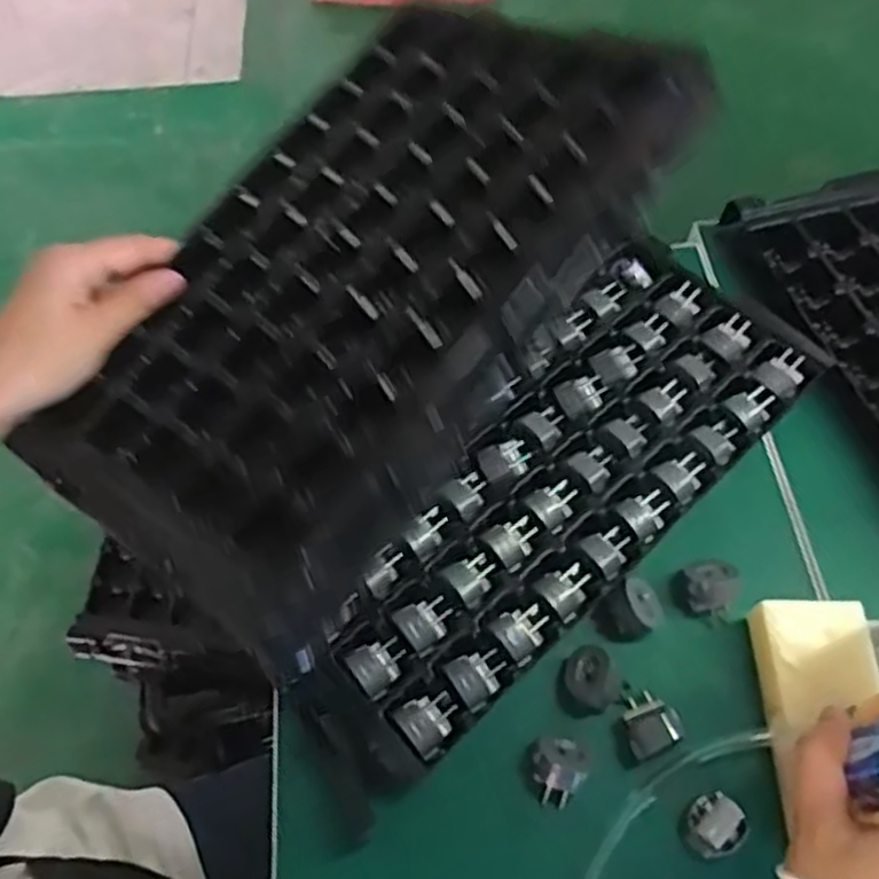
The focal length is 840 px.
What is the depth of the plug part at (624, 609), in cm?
44.6
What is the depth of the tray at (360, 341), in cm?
42.3
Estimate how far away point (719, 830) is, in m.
0.383
